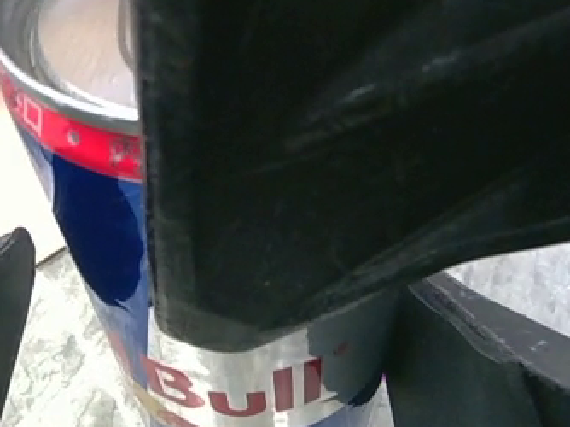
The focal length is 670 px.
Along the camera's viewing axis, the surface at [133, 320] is 8.7 centimeters out.
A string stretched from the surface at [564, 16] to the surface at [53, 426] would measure 27.8 centimeters.
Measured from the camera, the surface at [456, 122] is 4.9 centimeters away.
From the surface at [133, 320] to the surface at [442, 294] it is 5.2 centimeters.
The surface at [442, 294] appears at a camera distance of 11.2 centimeters.
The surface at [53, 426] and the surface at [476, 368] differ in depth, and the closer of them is the surface at [476, 368].
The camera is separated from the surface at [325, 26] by 4.0 centimeters.
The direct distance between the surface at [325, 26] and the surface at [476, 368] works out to 6.4 centimeters.
